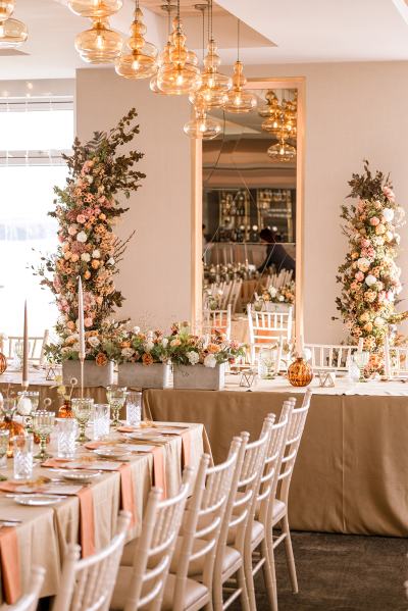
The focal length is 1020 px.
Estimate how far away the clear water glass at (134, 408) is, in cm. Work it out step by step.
Opposite edges: (134, 390), (133, 425)
Real span: about 18.4 cm
Span in pixels = sqrt((134 - 133)^2 + (425 - 390)^2) = 35 px
Depth = focal length * real span / span in pixels = 1020 * 18.4 / 35 = 536.2 cm
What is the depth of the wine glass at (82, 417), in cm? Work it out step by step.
Opposite edges: (82, 397), (82, 442)
Real span: about 21.5 cm
Span in pixels = 442 - 397 = 45 px
Depth = focal length * real span / span in pixels = 1020 * 21.5 / 45 = 487.3 cm
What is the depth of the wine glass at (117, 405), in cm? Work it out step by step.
Opposite edges: (117, 385), (113, 425)
Real span: about 20.8 cm
Span in pixels = sqrt((117 - 113)^2 + (425 - 385)^2) = 40 px
Depth = focal length * real span / span in pixels = 1020 * 20.8 / 40 = 530.4 cm
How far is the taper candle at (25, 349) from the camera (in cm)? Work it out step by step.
Opposite edges: (25, 299), (24, 389)
Real span: about 39.9 cm
Span in pixels = sqrt((25 - 24)^2 + (389 - 299)^2) = 90 px
Depth = focal length * real span / span in pixels = 1020 * 39.9 / 90 = 452.2 cm
